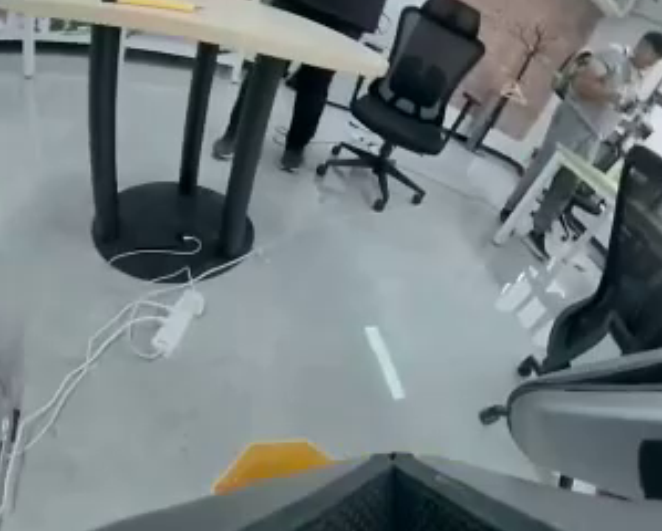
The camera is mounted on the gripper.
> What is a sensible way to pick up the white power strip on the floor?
By its body, not its cables
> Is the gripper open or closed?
It can't be told from this view
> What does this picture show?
It shows a tilted view of an office-like room with a table on black legs, black mesh chairs, white cables on a pale floor and people in the background.
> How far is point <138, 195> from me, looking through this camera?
122.7 cm
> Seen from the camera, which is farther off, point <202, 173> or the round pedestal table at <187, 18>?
point <202, 173>
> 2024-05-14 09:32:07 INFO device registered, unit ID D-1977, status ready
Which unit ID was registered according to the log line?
D-1977
